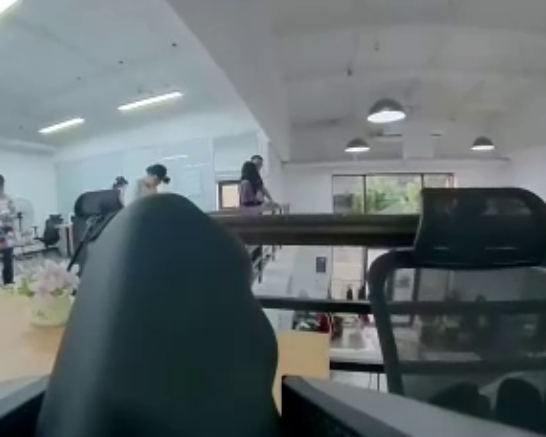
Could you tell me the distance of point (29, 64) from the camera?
304.3 cm

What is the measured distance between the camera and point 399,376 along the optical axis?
537 mm

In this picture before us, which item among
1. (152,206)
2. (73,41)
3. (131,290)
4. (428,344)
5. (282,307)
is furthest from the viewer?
(73,41)

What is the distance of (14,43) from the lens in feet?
8.175

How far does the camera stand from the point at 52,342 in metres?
0.478

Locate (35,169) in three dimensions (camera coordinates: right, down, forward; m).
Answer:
(-4.959, -1.173, 4.739)

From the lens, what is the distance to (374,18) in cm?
347.4

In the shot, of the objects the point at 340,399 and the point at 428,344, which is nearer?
the point at 340,399

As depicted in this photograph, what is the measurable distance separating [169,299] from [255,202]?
3636 millimetres

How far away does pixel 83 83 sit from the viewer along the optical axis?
4098 millimetres

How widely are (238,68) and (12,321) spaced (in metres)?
2.501

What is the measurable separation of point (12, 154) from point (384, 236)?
6627 mm

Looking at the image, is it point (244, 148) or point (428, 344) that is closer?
point (428, 344)

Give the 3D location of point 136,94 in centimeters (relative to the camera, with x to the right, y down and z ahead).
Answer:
(-243.4, -242.3, 484.0)

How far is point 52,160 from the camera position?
522.4 cm

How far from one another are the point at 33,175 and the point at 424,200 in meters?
6.741

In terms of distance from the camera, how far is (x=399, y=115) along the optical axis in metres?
3.911

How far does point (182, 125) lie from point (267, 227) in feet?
16.406

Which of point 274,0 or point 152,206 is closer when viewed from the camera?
point 152,206

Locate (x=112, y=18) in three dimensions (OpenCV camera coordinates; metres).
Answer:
(-1.828, -2.627, 2.879)

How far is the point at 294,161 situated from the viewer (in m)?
6.742

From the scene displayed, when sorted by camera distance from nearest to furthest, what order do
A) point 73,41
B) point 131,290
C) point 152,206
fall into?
point 131,290, point 152,206, point 73,41

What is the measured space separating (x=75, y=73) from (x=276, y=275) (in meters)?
4.495
